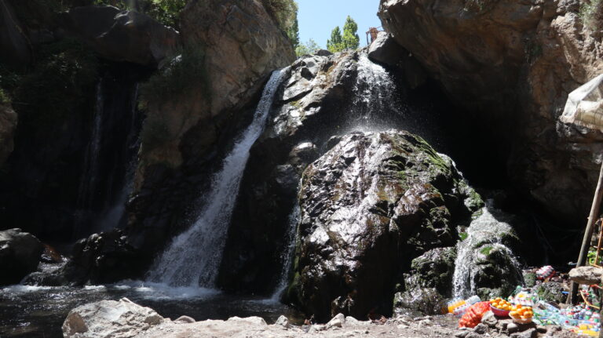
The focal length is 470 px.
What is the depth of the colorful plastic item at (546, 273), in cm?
825.0
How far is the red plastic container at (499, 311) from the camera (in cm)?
581.6
